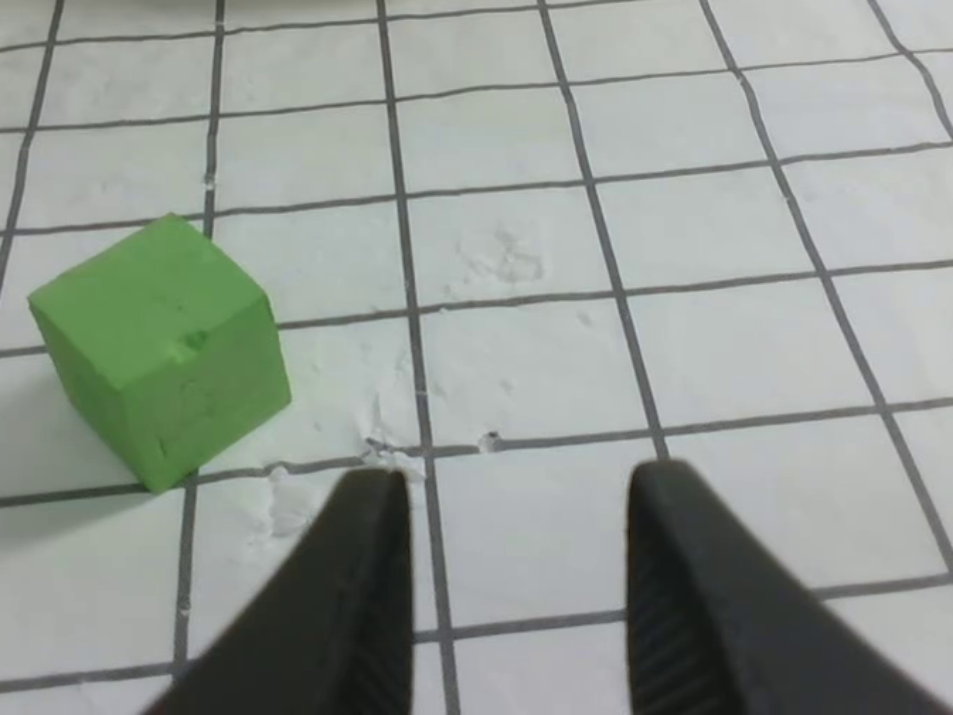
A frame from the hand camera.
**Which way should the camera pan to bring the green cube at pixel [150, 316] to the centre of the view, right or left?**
left

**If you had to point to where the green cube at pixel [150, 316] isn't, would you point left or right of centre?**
right

